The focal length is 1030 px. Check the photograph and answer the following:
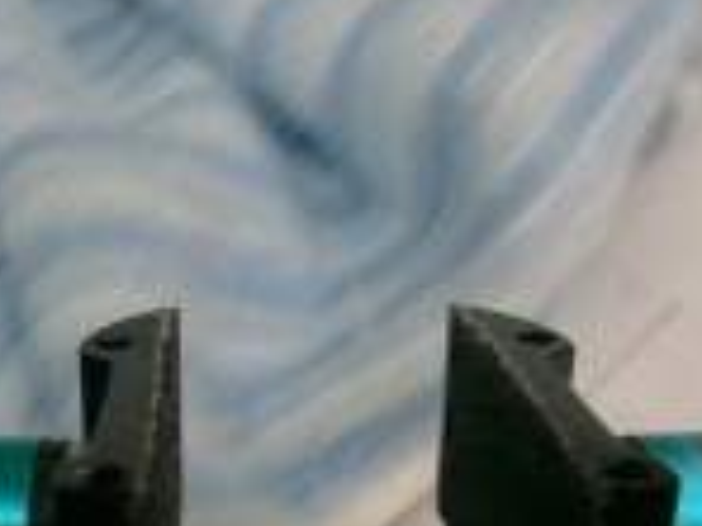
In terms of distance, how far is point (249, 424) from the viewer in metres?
0.16

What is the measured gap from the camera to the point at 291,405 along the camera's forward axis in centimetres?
16.2

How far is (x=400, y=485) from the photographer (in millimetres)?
149

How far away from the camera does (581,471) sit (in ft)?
0.26

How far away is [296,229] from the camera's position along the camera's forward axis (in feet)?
0.61

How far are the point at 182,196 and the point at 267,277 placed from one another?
0.02 m

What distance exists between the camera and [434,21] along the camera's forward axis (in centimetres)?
19.5

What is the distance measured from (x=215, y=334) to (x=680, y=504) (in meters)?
0.10

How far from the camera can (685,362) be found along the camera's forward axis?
0.554 ft

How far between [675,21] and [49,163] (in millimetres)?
116

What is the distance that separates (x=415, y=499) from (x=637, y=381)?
4.2cm

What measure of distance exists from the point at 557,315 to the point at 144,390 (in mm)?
102

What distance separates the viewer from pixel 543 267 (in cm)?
17.7

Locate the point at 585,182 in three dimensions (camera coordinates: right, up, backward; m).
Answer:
(0.039, 0.013, -0.183)

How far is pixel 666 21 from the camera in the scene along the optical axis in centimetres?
19.9

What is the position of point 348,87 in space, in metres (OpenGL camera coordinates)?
(-0.001, 0.032, -0.194)

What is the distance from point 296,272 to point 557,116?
0.05 metres

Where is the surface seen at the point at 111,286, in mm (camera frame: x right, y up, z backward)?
(-41, -4, -173)
